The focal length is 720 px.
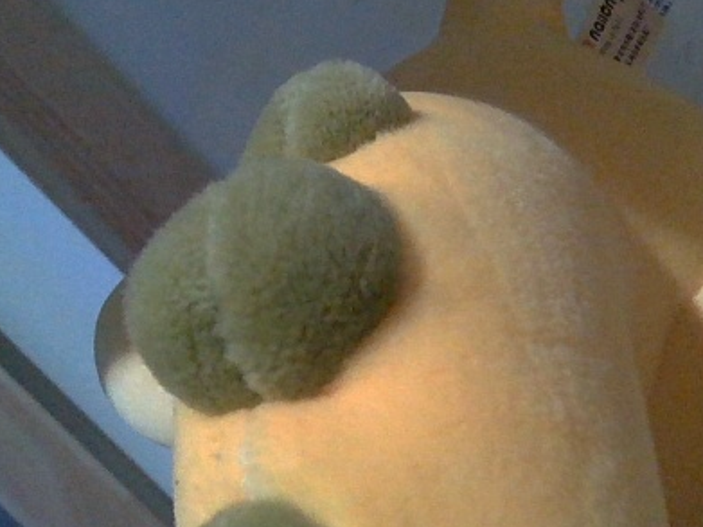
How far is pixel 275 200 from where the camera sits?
0.067m

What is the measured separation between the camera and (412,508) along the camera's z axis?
6.1cm

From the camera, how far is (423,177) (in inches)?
3.16

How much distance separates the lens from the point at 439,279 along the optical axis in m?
0.072

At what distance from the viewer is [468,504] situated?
6.2 cm

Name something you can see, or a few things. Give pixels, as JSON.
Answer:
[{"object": "orange-yellow plush toy", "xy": [506, 472]}]

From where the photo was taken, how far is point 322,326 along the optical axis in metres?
0.065

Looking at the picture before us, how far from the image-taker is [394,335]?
0.069 metres

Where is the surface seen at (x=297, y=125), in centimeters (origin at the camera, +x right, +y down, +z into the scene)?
(-0.7, -1.7, 9.0)

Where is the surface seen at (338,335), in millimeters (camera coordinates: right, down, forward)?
(-1, 7, 66)

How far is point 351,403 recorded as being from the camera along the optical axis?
0.066 m
